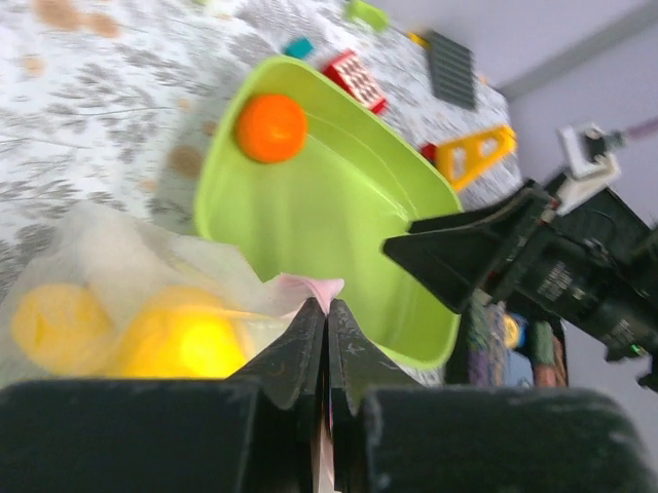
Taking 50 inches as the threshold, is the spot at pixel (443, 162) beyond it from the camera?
no
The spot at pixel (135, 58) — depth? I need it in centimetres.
46.5 centimetres
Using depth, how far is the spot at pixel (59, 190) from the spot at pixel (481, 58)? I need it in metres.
0.852 metres
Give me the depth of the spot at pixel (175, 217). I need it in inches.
17.5 inches
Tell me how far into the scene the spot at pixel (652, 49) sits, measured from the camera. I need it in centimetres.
80.5 centimetres
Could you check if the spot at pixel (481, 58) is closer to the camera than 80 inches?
yes
